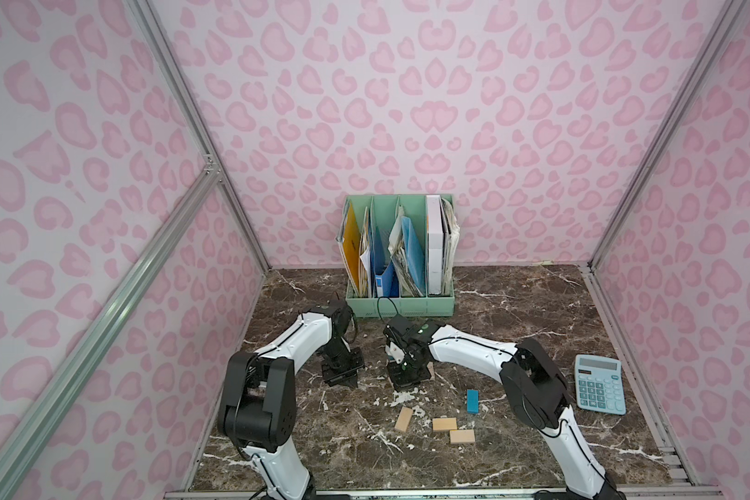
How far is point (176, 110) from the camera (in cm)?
82.3
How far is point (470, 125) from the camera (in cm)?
91.5
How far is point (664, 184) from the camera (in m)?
0.935
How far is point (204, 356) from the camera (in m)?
0.941
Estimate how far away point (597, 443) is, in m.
0.847
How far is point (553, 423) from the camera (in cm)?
56.7
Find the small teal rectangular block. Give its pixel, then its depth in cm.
(473, 396), 91.5 cm
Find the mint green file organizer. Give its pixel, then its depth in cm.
(400, 248), 95.9 cm
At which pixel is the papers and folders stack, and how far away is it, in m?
(389, 253), 0.960 m
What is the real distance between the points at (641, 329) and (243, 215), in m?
1.274
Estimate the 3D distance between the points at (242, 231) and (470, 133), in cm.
76.0
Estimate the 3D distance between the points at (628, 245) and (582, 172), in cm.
29.1
